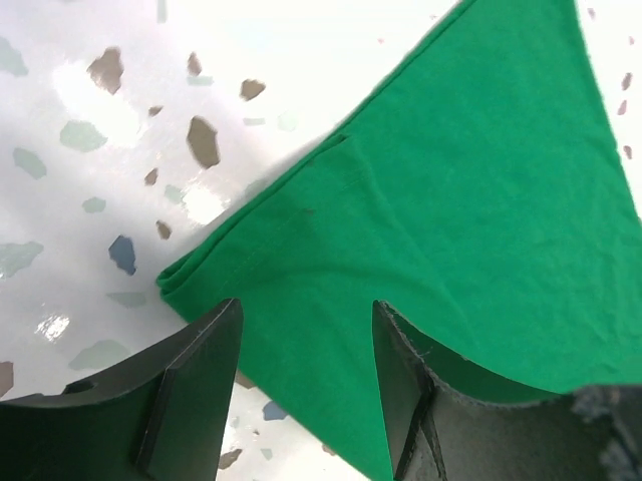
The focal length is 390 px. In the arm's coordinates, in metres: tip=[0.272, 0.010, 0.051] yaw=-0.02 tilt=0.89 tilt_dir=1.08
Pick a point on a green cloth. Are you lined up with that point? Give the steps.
Green cloth: pixel (466, 200)
Where the gripper would land if lowered straight down: (267, 290)
Offset right in the picture ≈ 0.130 m
Offset up in the picture ≈ 0.044 m
Picture right, in the arm's axes = (cos(yaw), sin(yaw)) = (cos(-0.02), sin(-0.02)) = (1.000, -0.020)
Picture up, in the arm's axes = (-sin(yaw), cos(yaw)) = (0.020, 1.000)
Move = offset right · picture right + offset up · picture up = 0.130 · (1.000, -0.020) + 0.044 · (0.020, 1.000) = (0.131, 0.041) m
New position = tip + move = (0.272, 0.010) + (0.131, 0.041) = (0.403, 0.051) m
Distance to move = √(0.131² + 0.041²) = 0.137 m
Lined up (within 0.02 m)? 0.137 ≥ 0.02, so no
